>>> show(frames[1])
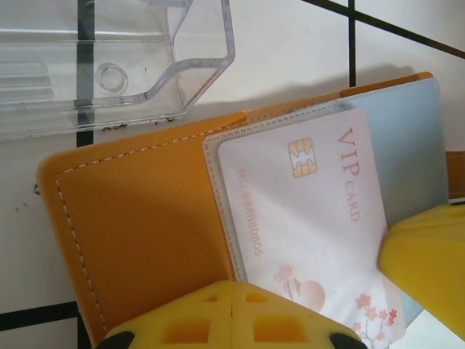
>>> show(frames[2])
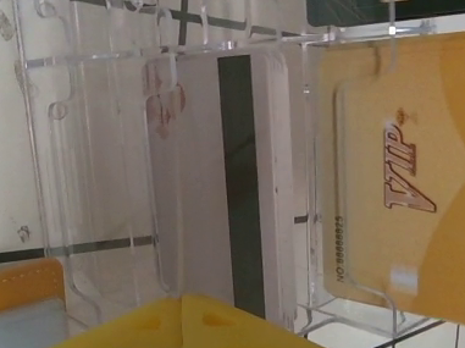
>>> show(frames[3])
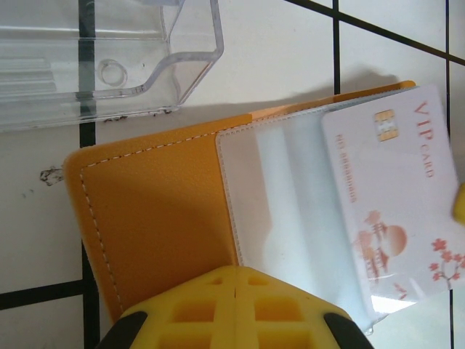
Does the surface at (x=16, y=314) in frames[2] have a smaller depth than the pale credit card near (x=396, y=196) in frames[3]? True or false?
False
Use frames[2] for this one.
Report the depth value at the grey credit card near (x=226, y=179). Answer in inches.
Around 6.2 inches
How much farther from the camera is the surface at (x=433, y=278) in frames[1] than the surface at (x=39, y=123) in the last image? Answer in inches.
0.9 inches
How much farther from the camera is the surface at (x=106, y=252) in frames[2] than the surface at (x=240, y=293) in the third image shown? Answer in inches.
4.9 inches
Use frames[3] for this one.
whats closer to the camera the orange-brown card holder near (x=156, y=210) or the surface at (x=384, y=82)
The orange-brown card holder near (x=156, y=210)
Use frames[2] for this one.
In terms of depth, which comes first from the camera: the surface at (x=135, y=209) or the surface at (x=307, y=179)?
The surface at (x=307, y=179)
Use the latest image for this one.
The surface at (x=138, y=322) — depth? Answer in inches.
Around 2.4 inches
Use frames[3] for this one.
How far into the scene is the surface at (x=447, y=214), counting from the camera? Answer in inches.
Around 4.7 inches
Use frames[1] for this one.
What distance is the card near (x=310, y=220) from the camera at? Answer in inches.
Around 3.9 inches
